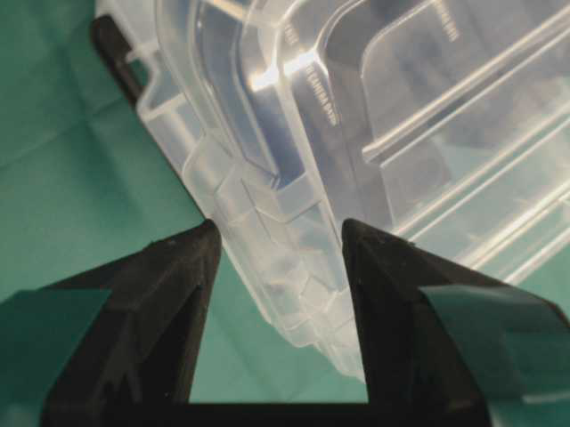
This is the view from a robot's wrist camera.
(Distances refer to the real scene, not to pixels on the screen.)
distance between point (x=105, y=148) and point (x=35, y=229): 6.4 cm
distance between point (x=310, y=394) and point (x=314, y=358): 2.9 cm
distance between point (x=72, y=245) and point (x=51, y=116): 7.8 cm
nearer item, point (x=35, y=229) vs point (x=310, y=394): point (x=35, y=229)
